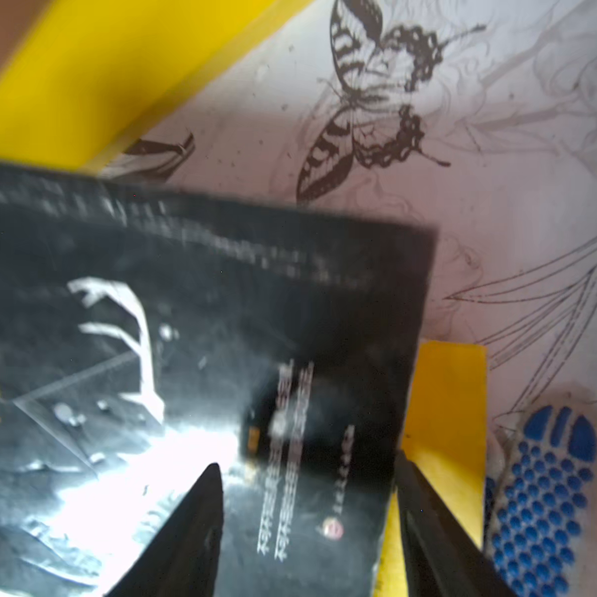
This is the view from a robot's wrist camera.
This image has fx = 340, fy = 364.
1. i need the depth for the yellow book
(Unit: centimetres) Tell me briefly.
Approximately 10.0 centimetres.
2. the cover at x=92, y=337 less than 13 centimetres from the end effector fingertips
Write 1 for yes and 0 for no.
1
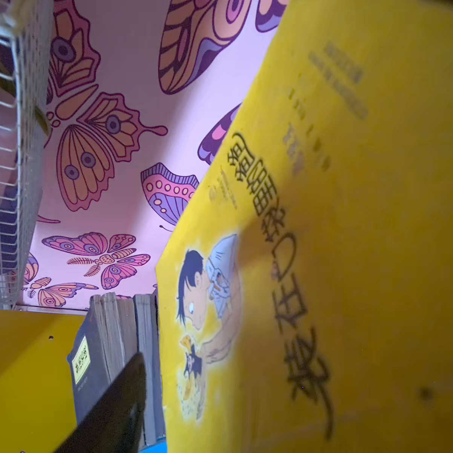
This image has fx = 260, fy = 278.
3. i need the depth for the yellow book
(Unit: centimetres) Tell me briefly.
Approximately 7.3 centimetres.
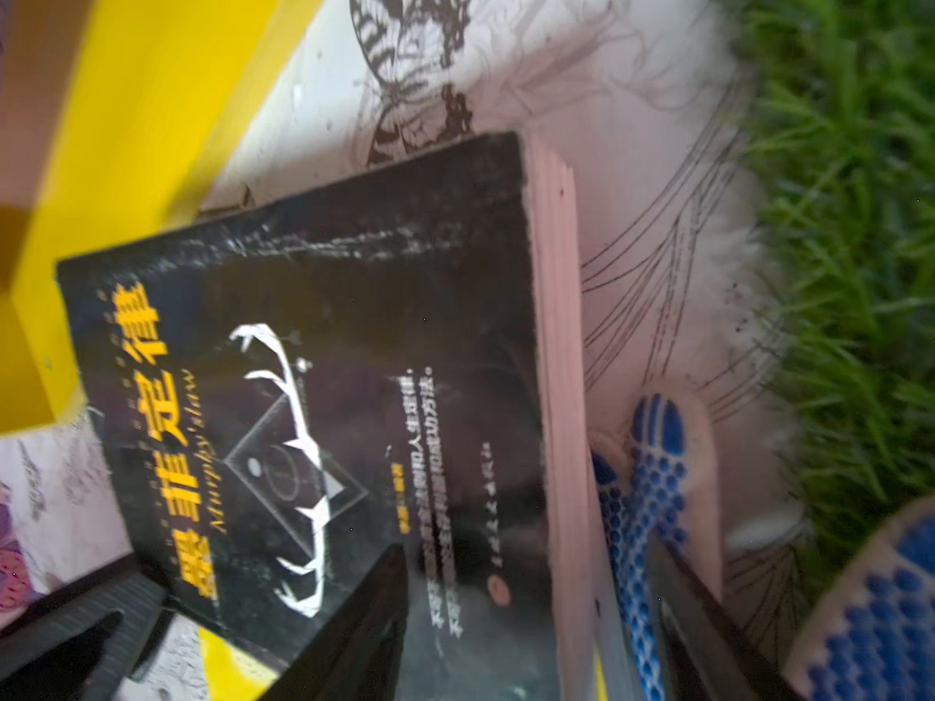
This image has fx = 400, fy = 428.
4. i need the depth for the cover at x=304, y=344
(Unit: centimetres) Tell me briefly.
Approximately 10.8 centimetres.
